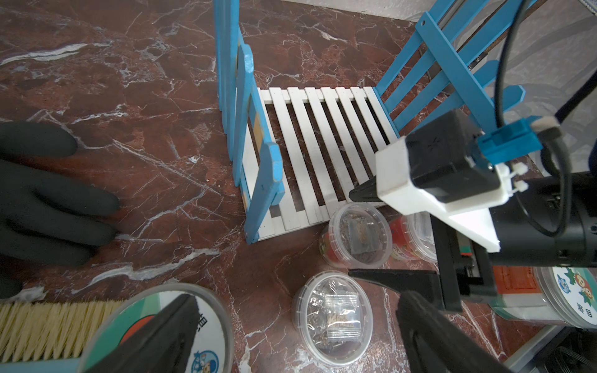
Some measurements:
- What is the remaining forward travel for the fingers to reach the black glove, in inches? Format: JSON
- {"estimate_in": 3.4}
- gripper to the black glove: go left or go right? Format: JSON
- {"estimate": "left"}
